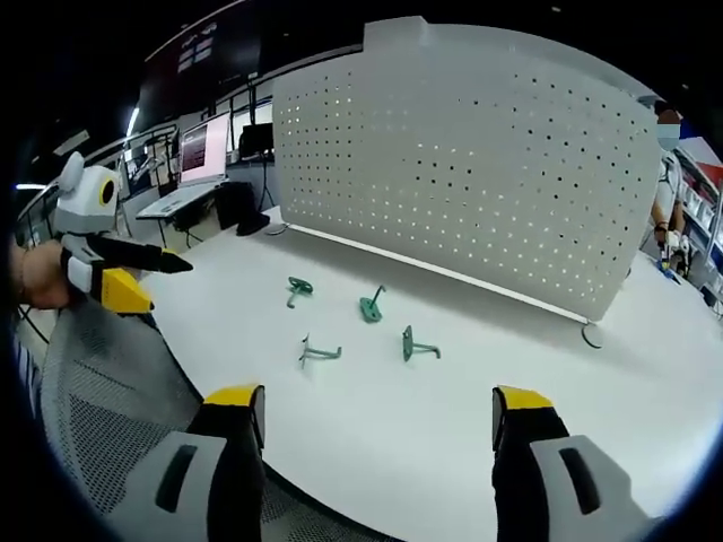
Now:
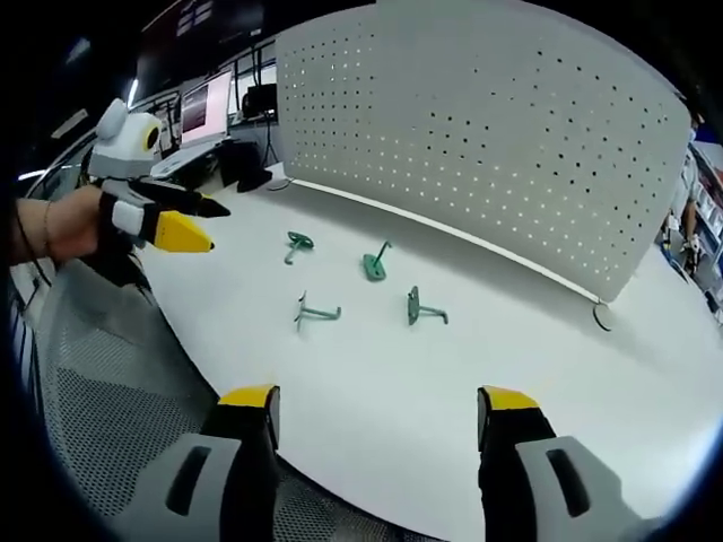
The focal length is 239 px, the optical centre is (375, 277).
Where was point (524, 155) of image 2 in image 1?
[506, 194]
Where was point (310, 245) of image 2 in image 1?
[309, 290]
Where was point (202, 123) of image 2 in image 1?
[202, 163]
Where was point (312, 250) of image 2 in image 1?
[311, 294]
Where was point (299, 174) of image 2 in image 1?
[296, 220]
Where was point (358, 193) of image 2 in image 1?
[353, 238]
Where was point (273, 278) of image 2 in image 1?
[276, 322]
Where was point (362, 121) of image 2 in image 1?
[354, 169]
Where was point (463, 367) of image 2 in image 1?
[457, 397]
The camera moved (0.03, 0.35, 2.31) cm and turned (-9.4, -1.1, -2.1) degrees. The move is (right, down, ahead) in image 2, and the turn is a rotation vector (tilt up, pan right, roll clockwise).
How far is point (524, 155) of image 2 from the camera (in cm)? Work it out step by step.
In image 1: (506, 194)
Lens distortion: too large to triangulate
Depth by eye ≈ 23.2 cm
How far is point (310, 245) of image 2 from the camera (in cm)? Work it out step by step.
In image 1: (309, 290)
Lens distortion: small
Corrected for the turn = (309, 290) rotated by (9.4, 1.1, 2.1) degrees = (314, 248)
Disparity in x = 314 - 310 = 4 px, too small to triangulate
Depth by eye ≈ 32.5 cm
